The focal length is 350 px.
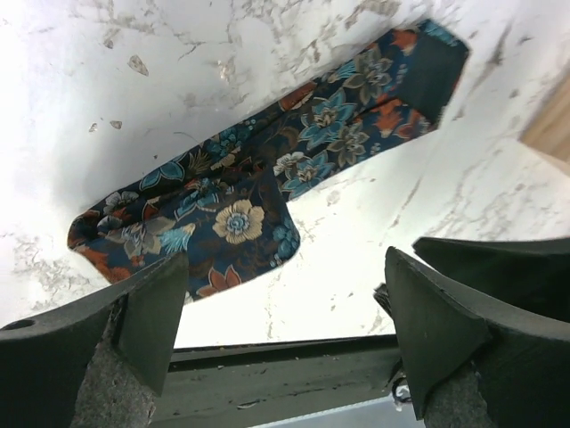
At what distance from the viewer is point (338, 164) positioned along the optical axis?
0.839 ft

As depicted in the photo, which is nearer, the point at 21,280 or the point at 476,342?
the point at 476,342

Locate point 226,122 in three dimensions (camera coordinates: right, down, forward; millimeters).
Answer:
(-39, -57, 213)

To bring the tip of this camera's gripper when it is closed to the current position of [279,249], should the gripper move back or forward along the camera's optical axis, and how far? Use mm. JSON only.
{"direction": "forward", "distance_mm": 43}

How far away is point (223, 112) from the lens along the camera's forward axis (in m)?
0.209

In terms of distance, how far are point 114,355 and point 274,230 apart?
0.365 ft

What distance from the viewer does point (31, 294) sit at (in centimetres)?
22.1

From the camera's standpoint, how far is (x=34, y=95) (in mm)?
167

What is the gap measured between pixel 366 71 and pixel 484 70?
0.402 ft

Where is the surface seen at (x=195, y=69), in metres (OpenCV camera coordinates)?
(-0.052, -0.080, 0.190)

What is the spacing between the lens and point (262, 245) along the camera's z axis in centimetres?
18.8

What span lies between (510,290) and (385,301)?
8.2cm

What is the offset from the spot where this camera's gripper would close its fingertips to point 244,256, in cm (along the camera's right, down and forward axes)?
(-2.3, 0.3, 3.9)

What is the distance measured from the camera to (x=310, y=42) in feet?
0.680

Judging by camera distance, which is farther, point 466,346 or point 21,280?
point 21,280

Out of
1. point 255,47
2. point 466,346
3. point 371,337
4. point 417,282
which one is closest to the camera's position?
point 466,346

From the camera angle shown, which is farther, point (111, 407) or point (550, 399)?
point (111, 407)

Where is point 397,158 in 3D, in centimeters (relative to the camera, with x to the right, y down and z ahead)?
(8.8, -4.7, 28.7)

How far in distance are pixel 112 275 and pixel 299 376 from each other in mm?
295

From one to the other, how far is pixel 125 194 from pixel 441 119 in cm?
23.4

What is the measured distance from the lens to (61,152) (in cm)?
18.5

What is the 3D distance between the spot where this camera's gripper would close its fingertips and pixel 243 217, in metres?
0.042

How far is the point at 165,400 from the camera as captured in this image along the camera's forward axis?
32.8 cm

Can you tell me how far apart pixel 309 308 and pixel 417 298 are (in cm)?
24.8

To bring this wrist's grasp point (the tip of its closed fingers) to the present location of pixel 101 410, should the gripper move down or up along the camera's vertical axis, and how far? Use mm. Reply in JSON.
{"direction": "down", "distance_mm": 27}

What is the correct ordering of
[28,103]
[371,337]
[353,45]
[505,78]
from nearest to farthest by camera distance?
[28,103] → [353,45] → [505,78] → [371,337]

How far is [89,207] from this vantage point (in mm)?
207
